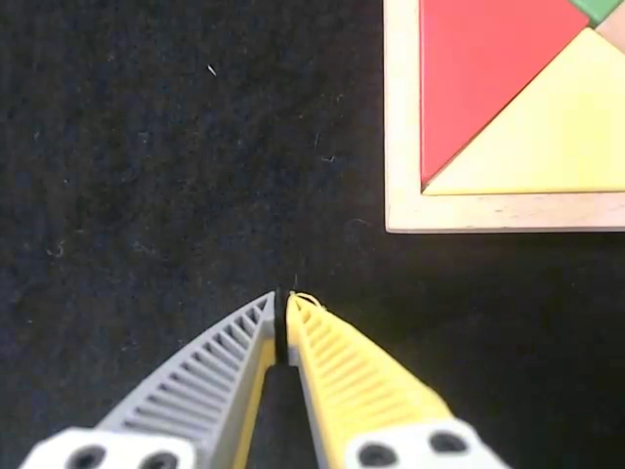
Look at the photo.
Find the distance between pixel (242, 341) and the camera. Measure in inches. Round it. About 4 inches
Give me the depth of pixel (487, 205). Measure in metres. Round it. About 0.13 metres
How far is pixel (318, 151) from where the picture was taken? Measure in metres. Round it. About 0.14 metres
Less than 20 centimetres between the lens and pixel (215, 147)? Yes
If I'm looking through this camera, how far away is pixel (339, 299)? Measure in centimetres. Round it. About 14 centimetres
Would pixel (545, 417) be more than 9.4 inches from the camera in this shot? No
